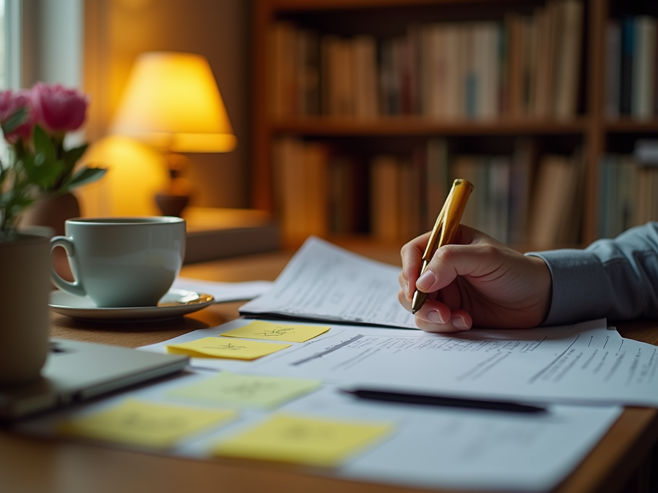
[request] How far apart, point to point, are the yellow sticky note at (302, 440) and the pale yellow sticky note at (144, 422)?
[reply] approx. 9.8 cm
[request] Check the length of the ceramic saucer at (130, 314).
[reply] approx. 13.7 cm
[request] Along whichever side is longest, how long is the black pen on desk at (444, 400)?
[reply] approx. 12.8 cm
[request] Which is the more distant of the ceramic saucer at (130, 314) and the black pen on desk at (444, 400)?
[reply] the ceramic saucer
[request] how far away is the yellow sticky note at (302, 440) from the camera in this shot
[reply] approx. 65.9 cm
